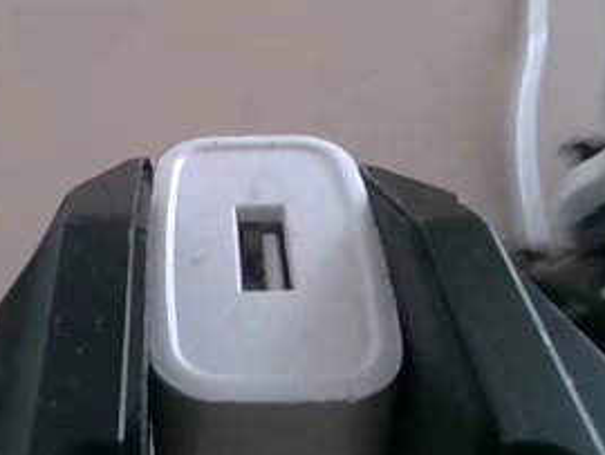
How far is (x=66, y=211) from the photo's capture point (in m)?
0.080

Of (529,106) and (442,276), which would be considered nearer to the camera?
(442,276)

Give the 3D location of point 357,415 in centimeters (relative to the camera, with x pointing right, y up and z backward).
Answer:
(0.4, -1.5, -7.4)

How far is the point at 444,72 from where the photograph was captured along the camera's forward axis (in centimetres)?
40.7

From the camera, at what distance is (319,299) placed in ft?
0.260

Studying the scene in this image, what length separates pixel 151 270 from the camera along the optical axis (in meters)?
0.081

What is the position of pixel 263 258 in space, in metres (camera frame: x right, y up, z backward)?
(-0.004, -0.003, -0.085)

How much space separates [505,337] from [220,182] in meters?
0.035

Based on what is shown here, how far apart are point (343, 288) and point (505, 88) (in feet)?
1.110

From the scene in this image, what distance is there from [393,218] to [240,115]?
1.011 ft

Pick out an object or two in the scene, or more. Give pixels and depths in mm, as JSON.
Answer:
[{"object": "white charger", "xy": [274, 303], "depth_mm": 79}]

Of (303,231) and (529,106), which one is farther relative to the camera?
(529,106)

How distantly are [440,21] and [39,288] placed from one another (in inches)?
15.30

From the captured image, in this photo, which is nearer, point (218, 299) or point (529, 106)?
point (218, 299)

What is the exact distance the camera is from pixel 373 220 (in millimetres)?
88

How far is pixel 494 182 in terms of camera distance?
0.363 metres

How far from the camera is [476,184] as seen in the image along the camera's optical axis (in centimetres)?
36.1

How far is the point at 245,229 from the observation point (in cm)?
8.8
